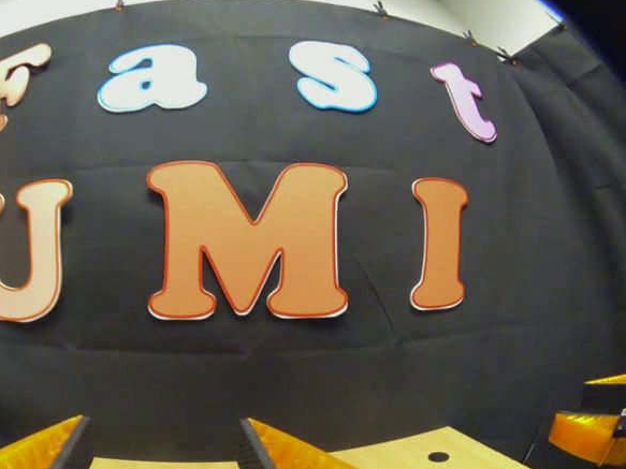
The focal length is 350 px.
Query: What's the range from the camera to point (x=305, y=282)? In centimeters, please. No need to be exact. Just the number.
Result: 63
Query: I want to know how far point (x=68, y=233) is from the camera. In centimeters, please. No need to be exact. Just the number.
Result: 52
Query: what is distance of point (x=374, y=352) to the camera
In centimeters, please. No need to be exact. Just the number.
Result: 68
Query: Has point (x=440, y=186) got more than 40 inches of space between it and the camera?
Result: No
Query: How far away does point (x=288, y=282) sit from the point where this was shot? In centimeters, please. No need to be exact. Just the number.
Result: 63
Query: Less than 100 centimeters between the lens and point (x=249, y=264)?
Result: Yes
